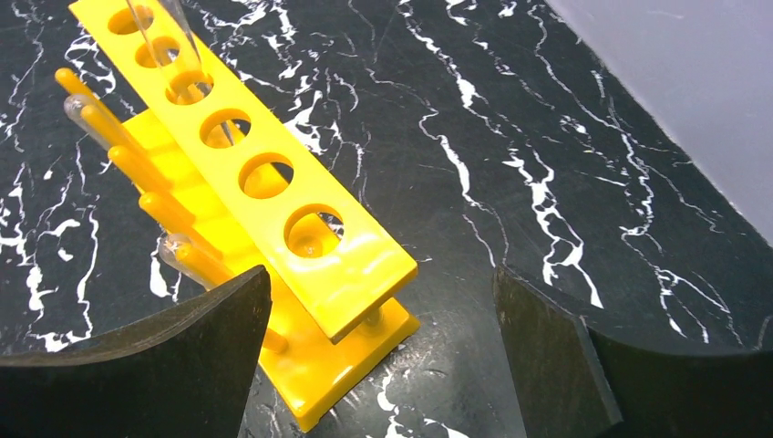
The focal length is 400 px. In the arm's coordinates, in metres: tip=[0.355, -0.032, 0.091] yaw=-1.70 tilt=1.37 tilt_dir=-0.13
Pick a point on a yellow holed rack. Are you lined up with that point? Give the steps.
Yellow holed rack: at (345, 303)
Spot straight below the gripper: (366, 269)
Error right in the picture ~ -0.005 m
Error up in the picture ~ -0.018 m
Picture right, in the arm's axes = (cos(yaw), sin(yaw)) = (cos(-1.70), sin(-1.70)) = (-0.129, -0.992)
Picture up, in the arm's axes = (-sin(yaw), cos(yaw)) = (0.992, -0.129)
Move = error right * picture right + error up * picture up = -0.005 * (-0.129, -0.992) + (-0.018) * (0.992, -0.129) = (-0.017, 0.007) m
New position = tip + move = (0.355, -0.032) + (-0.017, 0.007) = (0.338, -0.025) m
Distance to move = sqrt((-0.017)**2 + 0.007**2) = 0.018 m
Lined up (within 0.02 m)? 0.018 < 0.02, so yes
